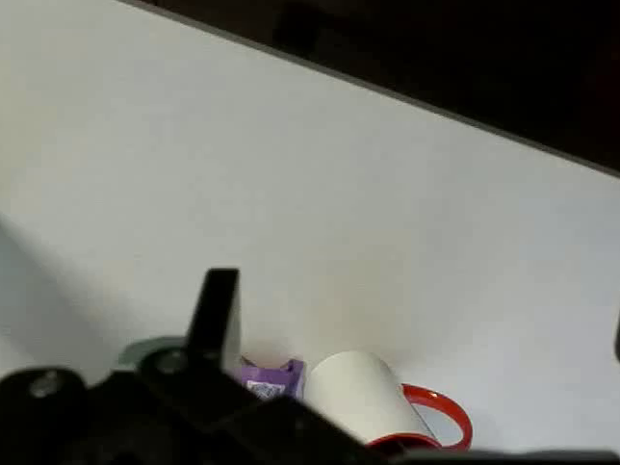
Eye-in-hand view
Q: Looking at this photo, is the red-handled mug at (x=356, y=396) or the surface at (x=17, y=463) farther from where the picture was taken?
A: red-handled mug at (x=356, y=396)
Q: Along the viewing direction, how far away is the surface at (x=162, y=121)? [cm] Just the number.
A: 44.8
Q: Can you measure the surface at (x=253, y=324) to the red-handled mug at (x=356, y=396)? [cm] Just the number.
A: 9.2
